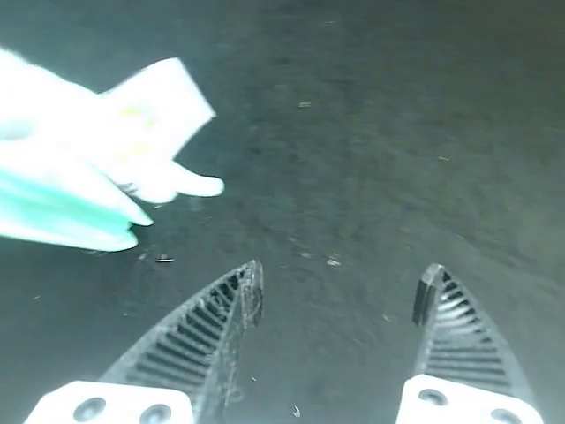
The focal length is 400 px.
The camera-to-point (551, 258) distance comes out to 0.260m.
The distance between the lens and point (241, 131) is 0.264m.
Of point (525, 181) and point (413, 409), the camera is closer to point (413, 409).
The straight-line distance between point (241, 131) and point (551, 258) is 0.217m.
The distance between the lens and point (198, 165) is 0.257m.
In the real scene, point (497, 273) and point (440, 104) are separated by 0.117m, point to point.
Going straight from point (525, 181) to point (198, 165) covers 0.217m.
